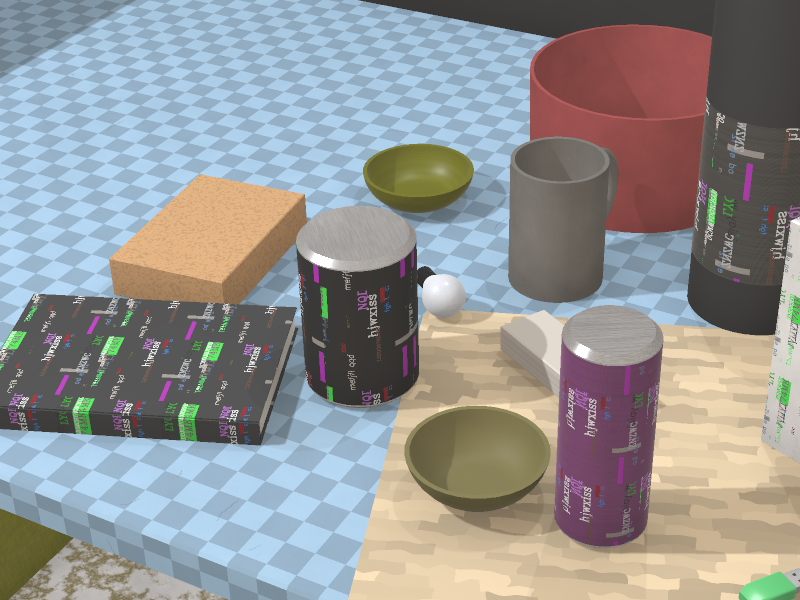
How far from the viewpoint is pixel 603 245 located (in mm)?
1060

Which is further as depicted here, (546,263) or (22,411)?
(546,263)

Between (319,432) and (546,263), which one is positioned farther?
(546,263)

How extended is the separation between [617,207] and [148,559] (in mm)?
449

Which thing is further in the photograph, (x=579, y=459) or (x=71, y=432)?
(x=71, y=432)

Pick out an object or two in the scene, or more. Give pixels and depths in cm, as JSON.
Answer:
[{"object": "mug", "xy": [559, 217], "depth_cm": 102.3}, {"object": "plug", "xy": [773, 587], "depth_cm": 81.3}]

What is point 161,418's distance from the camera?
36.82 inches

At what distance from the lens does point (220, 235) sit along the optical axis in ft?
3.568

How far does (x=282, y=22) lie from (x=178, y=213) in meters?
0.424

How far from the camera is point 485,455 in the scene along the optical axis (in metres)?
0.916

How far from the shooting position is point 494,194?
119.0 centimetres

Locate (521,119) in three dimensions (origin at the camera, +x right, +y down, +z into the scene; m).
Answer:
(0.104, -0.154, 1.297)

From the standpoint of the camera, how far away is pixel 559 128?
1.122 meters

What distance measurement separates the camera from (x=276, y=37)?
1.453m

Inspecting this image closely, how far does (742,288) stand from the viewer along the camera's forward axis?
1.005 m

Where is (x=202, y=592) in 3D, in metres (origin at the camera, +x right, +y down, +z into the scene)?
(-0.253, 0.375, 1.952)

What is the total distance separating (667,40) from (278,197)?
0.344 meters

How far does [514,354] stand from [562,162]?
0.156 m
